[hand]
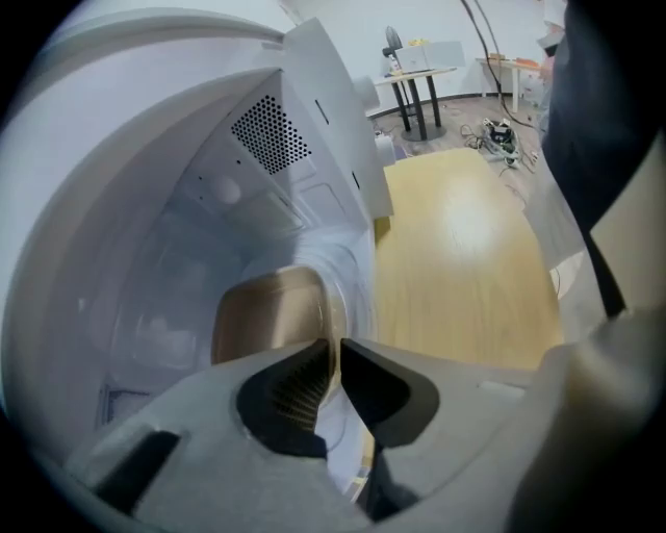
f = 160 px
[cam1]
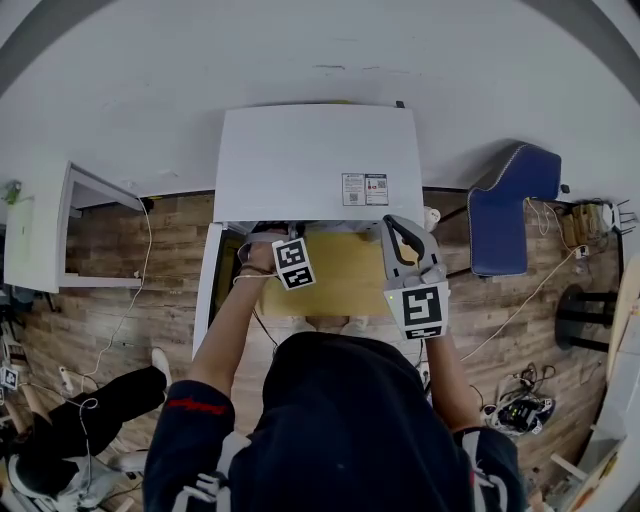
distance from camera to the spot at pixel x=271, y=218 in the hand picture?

Looks like 18.6 centimetres.

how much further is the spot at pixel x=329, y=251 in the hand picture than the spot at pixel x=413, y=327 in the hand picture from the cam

About 4.0 centimetres.

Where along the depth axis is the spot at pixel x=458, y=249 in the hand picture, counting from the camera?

16.7 centimetres, roughly.

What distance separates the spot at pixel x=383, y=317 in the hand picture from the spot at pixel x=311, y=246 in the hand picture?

Around 12.6 centimetres.

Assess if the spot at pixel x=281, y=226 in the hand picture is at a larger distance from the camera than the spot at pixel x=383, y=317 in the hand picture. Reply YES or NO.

YES.

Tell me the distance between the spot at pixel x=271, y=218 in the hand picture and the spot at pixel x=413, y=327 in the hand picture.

Around 21.2 centimetres, point to point.

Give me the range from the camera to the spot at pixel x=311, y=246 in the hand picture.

Estimated at 20.4 centimetres.

